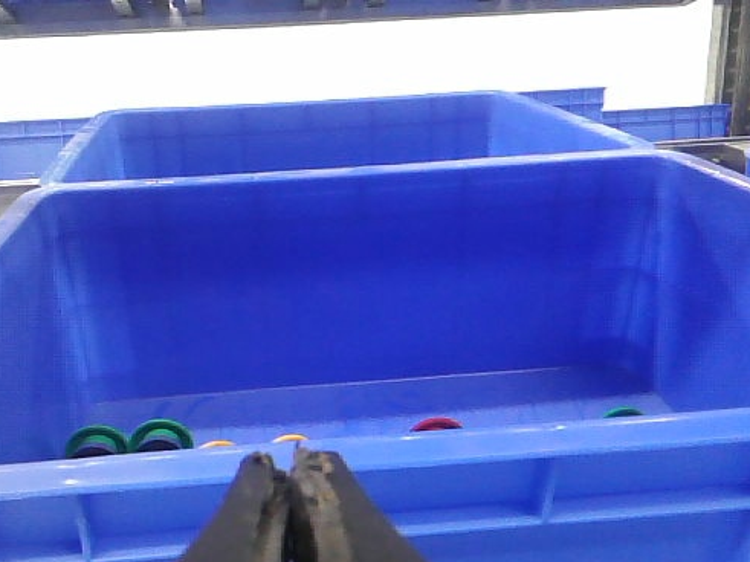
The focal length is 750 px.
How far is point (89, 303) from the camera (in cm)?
50.8
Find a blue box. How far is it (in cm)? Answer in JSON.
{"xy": [202, 141], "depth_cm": 79.4}
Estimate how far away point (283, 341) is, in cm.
53.4
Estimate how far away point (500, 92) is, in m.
0.778
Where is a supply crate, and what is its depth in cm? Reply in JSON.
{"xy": [521, 298], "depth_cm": 53.5}
